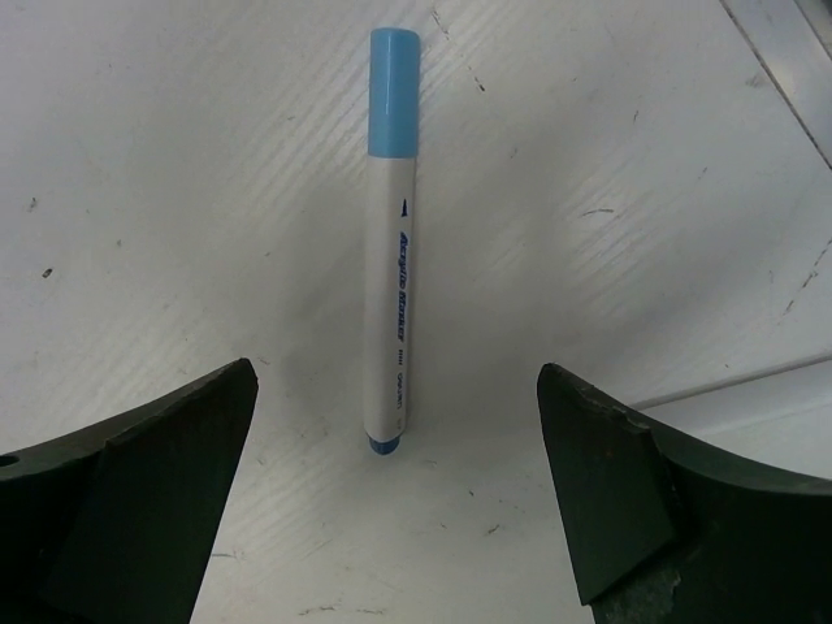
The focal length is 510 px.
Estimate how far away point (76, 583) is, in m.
0.07
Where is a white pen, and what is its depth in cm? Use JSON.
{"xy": [394, 46], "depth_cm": 12.7}
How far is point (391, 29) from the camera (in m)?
0.12
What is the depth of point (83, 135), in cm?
14.6
